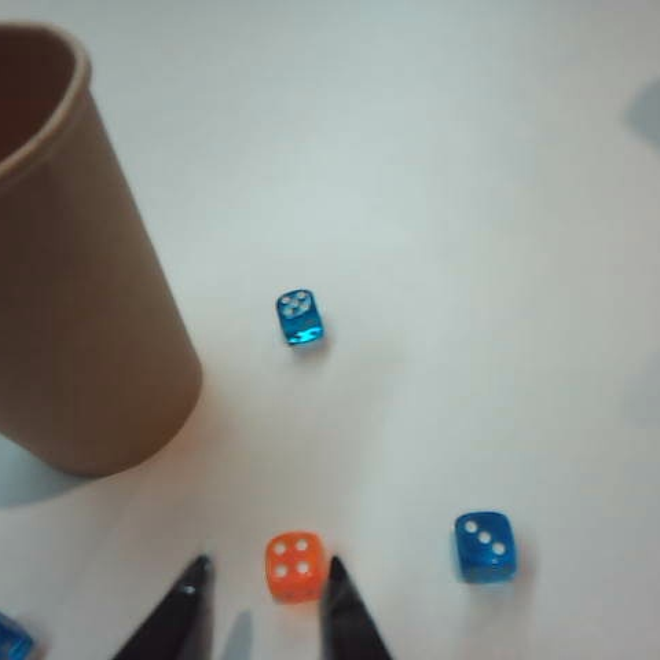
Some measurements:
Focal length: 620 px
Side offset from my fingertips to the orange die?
0.2 centimetres to the right
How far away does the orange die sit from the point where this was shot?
13.4 centimetres
